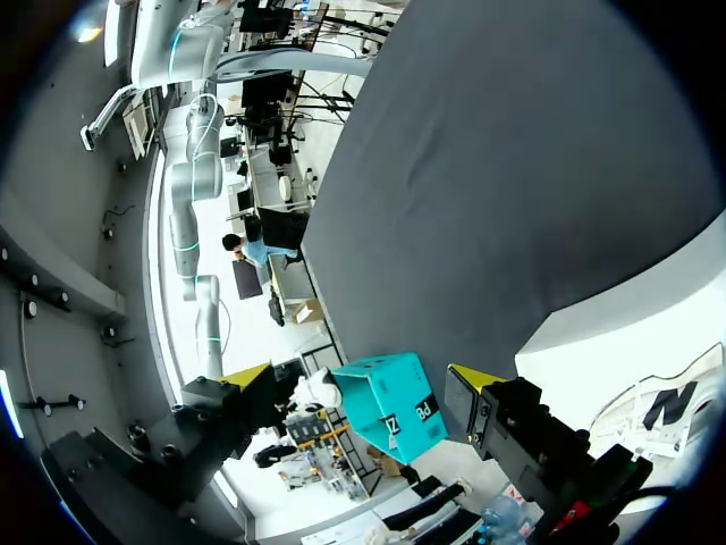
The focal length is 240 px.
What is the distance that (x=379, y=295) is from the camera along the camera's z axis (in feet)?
2.325

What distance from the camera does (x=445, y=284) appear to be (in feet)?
1.534

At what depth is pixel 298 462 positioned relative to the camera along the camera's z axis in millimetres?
2597

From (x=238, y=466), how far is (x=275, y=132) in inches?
191.54

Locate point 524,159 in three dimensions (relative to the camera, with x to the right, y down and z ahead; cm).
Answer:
(23.5, -17.0, 25.3)

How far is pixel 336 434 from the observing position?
8.201 ft

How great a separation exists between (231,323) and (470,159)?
11.264 feet

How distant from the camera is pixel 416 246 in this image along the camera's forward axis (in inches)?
20.36

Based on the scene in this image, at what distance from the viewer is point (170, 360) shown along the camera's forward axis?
2.219 metres

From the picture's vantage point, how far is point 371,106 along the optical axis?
19.56 inches

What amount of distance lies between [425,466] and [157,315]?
13.068 ft

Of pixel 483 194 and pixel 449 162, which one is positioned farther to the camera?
pixel 449 162

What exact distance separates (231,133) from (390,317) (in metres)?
4.988

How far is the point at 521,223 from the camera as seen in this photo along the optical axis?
292mm

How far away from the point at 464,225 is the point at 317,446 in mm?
3097

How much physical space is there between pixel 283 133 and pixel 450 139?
355.8 centimetres

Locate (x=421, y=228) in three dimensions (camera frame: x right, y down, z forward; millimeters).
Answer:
(127, -104, 488)

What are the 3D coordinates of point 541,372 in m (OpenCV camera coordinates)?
(0.185, 0.097, 0.179)

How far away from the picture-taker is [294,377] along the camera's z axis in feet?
8.702

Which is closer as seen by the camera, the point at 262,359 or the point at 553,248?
the point at 553,248

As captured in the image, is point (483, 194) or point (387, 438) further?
point (387, 438)

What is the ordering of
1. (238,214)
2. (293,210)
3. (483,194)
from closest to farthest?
1. (483,194)
2. (238,214)
3. (293,210)

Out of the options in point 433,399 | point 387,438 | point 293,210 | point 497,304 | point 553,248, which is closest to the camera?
point 553,248
